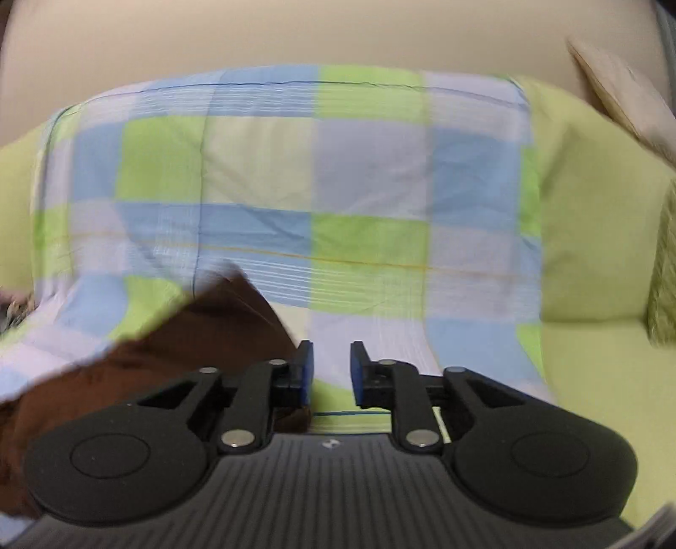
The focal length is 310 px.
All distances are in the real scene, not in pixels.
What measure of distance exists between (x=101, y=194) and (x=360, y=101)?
426 millimetres

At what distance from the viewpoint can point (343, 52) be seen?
1.739 feet

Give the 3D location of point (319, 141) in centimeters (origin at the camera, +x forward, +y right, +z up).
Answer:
(36.5, -2.1, 17.3)

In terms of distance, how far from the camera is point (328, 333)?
1.277 feet

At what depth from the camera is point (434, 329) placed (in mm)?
390

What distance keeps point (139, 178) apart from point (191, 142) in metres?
0.102

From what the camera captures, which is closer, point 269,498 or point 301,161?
point 269,498

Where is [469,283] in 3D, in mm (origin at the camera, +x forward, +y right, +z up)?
(381, 172, -4)

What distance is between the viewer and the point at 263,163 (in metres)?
0.378

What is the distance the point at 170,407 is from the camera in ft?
0.233

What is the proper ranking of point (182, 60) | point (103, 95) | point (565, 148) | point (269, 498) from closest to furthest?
point (269, 498) → point (565, 148) → point (103, 95) → point (182, 60)

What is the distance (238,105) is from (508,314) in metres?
0.462

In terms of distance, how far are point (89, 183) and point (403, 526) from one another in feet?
1.951

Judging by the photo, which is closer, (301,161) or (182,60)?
(301,161)

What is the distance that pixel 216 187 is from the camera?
1.273 ft

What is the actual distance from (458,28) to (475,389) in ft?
2.440

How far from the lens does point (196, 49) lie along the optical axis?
0.541 m

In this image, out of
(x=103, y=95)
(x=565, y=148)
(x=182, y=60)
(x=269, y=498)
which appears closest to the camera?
(x=269, y=498)

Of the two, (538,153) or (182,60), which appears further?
(182,60)

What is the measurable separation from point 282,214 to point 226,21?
56.2 cm

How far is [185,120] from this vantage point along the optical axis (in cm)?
37.0

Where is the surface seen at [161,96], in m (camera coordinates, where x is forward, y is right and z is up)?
(0.367, -0.268, 0.282)

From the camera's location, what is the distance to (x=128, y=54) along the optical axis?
0.545 metres
